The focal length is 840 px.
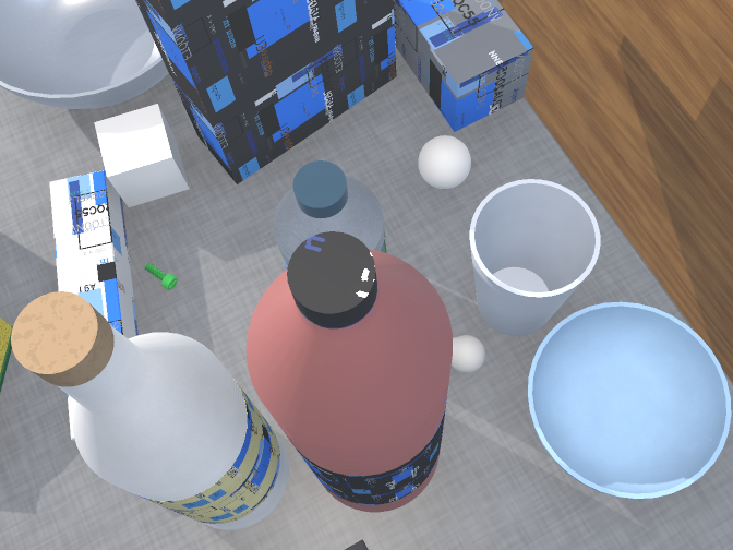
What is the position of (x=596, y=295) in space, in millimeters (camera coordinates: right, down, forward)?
(166, 15, 601)

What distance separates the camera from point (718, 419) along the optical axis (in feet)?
1.738

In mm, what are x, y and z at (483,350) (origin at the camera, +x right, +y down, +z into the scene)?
(80, 52, 571)

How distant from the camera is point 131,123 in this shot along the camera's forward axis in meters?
0.621

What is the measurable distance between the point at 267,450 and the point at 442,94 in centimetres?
30.8

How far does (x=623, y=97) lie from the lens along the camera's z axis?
0.949 meters

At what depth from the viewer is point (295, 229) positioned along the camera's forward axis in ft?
1.612

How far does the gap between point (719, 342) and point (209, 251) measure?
2.209 ft

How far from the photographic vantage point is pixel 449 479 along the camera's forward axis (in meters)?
0.558

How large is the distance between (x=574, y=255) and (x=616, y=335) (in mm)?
73

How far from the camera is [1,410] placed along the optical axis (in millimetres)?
595

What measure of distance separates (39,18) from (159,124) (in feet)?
0.599

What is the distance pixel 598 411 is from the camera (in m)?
0.566

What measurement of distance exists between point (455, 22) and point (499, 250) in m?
0.176

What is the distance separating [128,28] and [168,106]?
0.281 feet

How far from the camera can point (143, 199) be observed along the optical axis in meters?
0.646

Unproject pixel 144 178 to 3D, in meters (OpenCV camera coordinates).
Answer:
(-0.164, -0.071, 0.621)

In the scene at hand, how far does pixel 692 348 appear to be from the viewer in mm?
549
